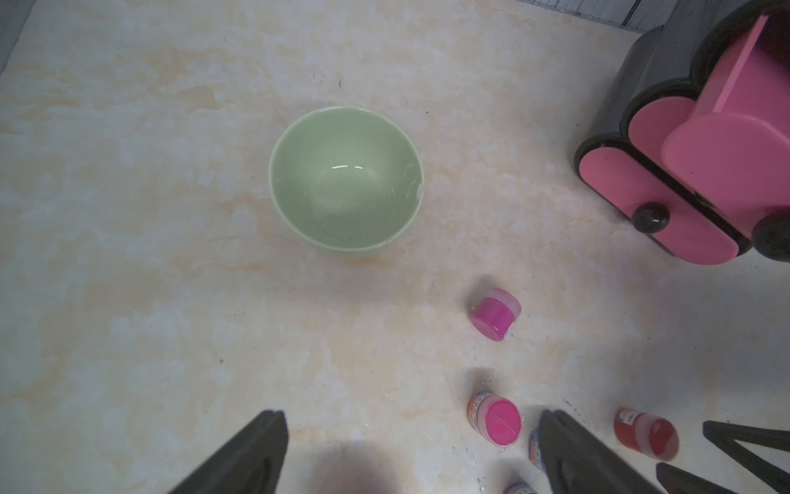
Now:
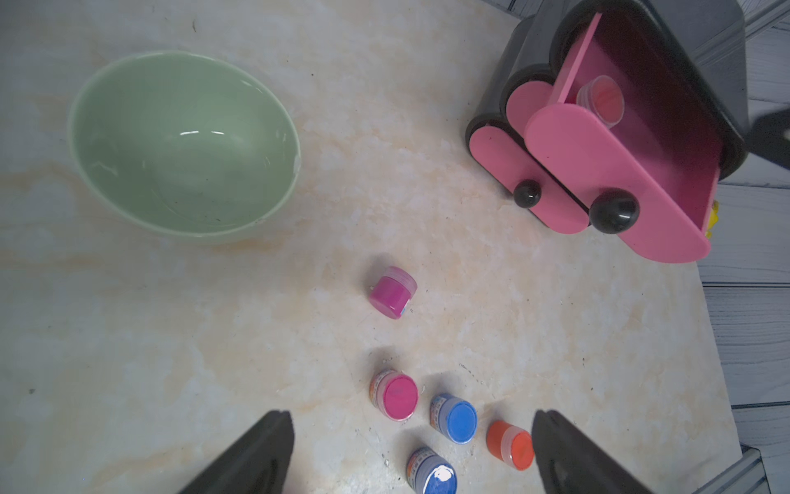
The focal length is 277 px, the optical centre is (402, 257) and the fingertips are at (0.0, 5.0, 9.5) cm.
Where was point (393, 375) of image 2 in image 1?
[495, 398]
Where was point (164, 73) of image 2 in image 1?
[328, 123]
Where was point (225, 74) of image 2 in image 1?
[370, 120]
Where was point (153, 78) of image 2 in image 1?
[321, 127]
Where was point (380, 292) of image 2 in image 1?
[483, 312]
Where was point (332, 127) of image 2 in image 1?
[442, 157]
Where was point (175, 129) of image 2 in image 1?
[329, 165]
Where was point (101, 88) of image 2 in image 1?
[289, 138]
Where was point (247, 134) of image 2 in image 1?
[377, 167]
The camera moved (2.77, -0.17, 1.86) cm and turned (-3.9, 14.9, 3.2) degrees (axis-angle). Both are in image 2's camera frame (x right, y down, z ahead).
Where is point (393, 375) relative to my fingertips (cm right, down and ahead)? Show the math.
Same point in image 1: (495, 398)
Lens distortion: small
Corrected for the turn = (495, 398) rotated by (3.9, -14.9, -3.2) degrees = (425, 365)
Disparity in x = 425 - 393 = 32 px
Pixels from centre = 425 - 402 = 23 px
Depth = (focal length * move right - pixels from centre * move ahead) / disparity = (277 * 2.77 - 23 * 1.86) / 32 = (767.29 - 42.78) / 32 = 724.51 / 32 = 22.6 cm
Right of the camera: about -0.7 cm
Down from the camera: about 9.0 cm
From the fingertips = (right, down, depth) - fingertips = (-0.7, 9.0, 22.6) - (0.0, 5.0, 9.5) = (-0.7, 4.0, 13.1) cm
Would closing now pinch that exact spot? no
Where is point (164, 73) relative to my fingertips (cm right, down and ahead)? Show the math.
Same point in image 1: (328, 123)
Lens distortion: small
Corrected for the turn = (328, 123) rotated by (3.9, -14.9, -3.2) degrees = (228, 88)
Disparity in x = 228 - 164 = 64 px
Pixels from centre = 228 - 402 = -174 px
Depth = (focal length * move right - pixels from centre * move ahead) / disparity = (277 * 2.77 - (-174) * 1.86) / 64 = (767.29 - (-323.64)) / 64 = 1090.93 / 64 = 17.0 cm
Right of the camera: about -14.7 cm
Down from the camera: about -10.6 cm
From the fingertips = (right, down, depth) - fingertips = (-14.7, -10.6, 17.0) - (0.0, 5.0, 9.5) = (-14.7, -15.6, 7.5) cm
Would closing now pinch that exact spot? no
